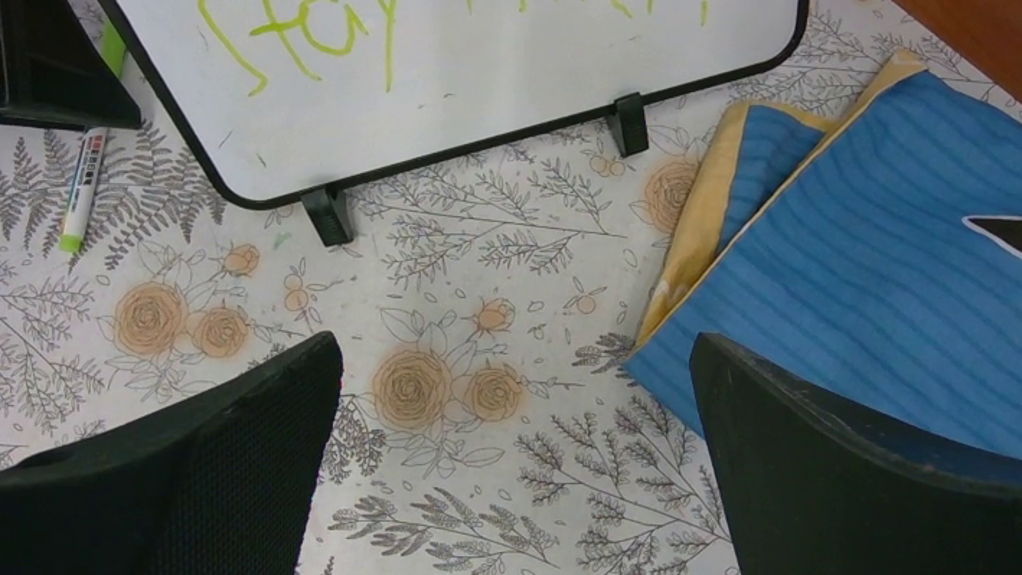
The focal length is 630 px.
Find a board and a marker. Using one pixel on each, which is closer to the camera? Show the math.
Board: at (356, 48), depth: about 26.9 cm
Marker: at (81, 215), depth: about 33.9 cm
Comparison: 26.9 < 33.9
Closer: board
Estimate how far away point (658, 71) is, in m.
0.305
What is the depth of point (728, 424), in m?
0.125
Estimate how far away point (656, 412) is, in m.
0.305
